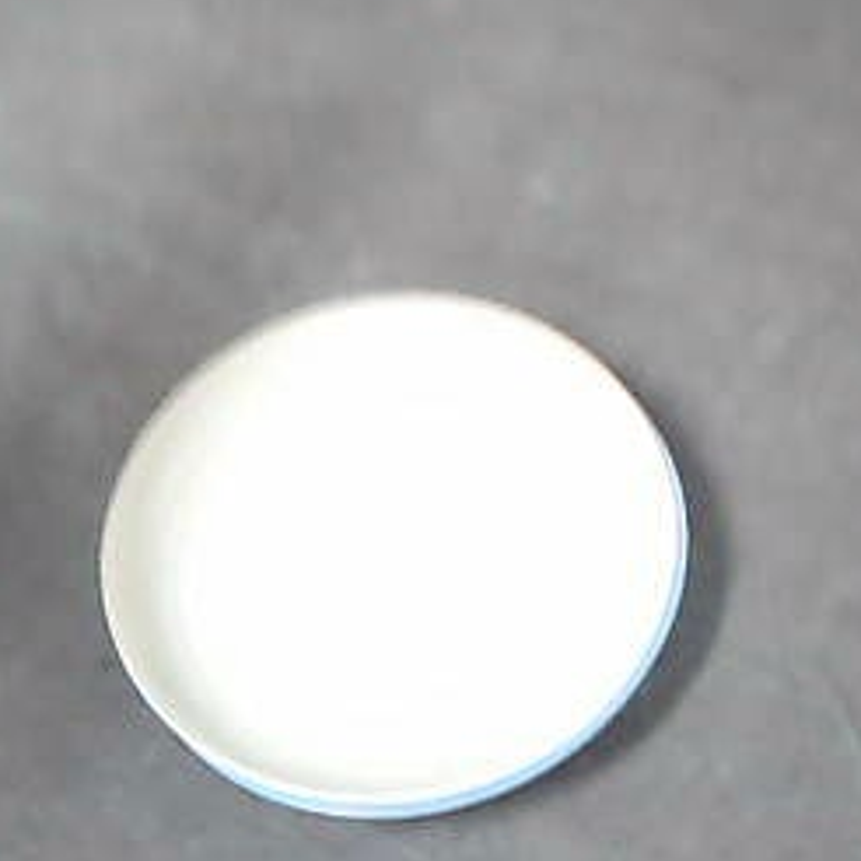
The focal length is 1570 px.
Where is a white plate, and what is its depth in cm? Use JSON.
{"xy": [397, 547], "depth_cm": 56.6}
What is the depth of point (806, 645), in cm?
52.3
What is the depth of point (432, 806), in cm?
50.4
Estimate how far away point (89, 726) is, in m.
0.570
